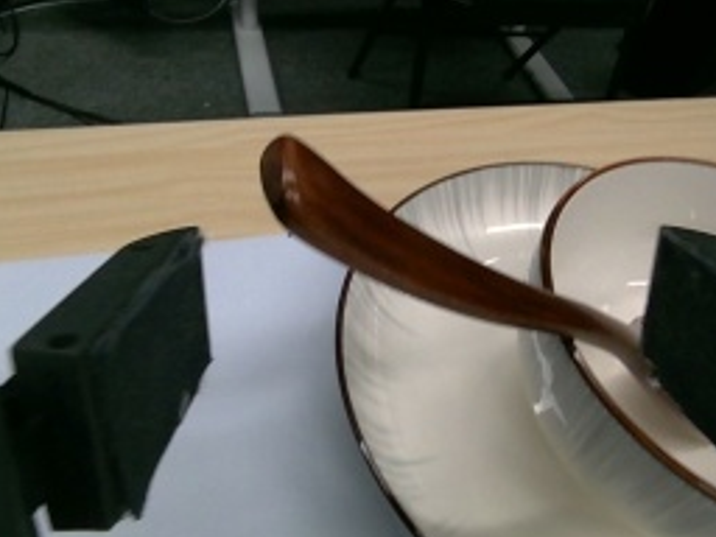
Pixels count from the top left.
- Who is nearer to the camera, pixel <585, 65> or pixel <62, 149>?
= pixel <62, 149>
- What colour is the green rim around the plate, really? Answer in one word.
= Brown
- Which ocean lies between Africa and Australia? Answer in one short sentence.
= The Indian Ocean lies between Africa and Australia.
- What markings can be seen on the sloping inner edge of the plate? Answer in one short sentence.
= It has fine, pale grey streaks running from the rim towards the middle.
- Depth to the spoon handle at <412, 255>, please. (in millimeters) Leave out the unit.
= 97
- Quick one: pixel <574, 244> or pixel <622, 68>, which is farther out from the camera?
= pixel <622, 68>
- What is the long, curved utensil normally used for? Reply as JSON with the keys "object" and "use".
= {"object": "spoon", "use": "scooping, stirring or eating food"}
